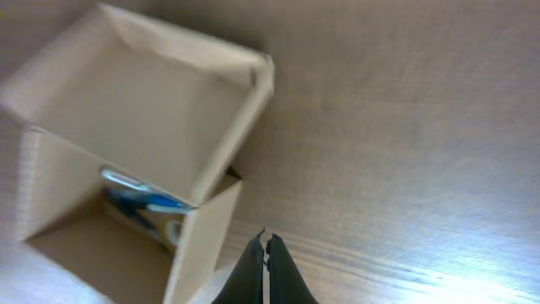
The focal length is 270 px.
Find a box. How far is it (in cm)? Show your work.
Pixel: (139, 96)
Edges: (76, 274), (159, 21)
Apparent size = √((159 - 76)² + (274 - 21)²) = 266 px
Physical size ≈ 26.7 cm
Depth = focal length × physical size / apparent size = 270 × 26.7 / 266 = 27.1 cm
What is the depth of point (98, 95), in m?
0.263
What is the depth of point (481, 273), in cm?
24.2
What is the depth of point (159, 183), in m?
0.216
